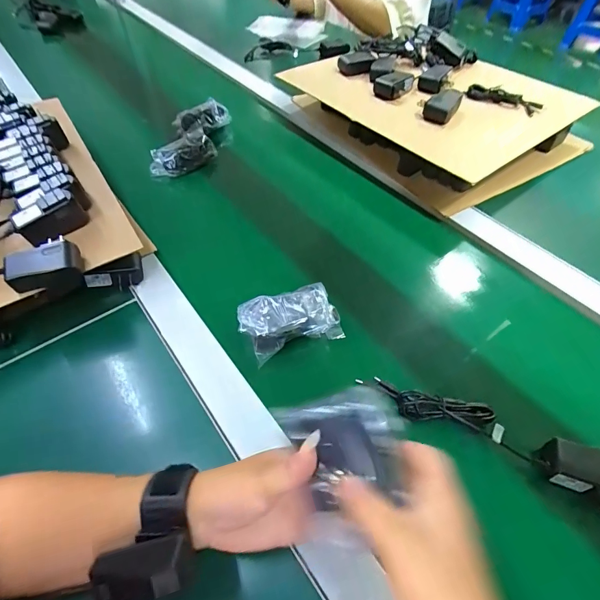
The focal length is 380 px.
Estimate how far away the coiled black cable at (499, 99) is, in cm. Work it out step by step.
Opposite edges: (467, 88), (541, 109)
True size ≈ 13.3 cm
Size in the image = √((541 - 467)² + (109 - 88)²) = 77 px
Depth = focal length · true size / size in the image = 380 · 13.3 / 77 = 65.6 cm
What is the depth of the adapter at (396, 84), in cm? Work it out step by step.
Opposite edges: (373, 91), (414, 78)
True size ≈ 7.9 cm
Size in the image = √((414 - 373)² + (91 - 78)²) = 43 px
Depth = focal length · true size / size in the image = 380 · 7.9 / 43 = 69.8 cm
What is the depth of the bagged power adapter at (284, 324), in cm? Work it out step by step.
Opposite edges: (239, 331), (329, 300)
True size ≈ 11.6 cm
Size in the image = √((329 - 239)² + (331 - 300)²) = 95 px
Depth = focal length · true size / size in the image = 380 · 11.6 / 95 = 46.4 cm
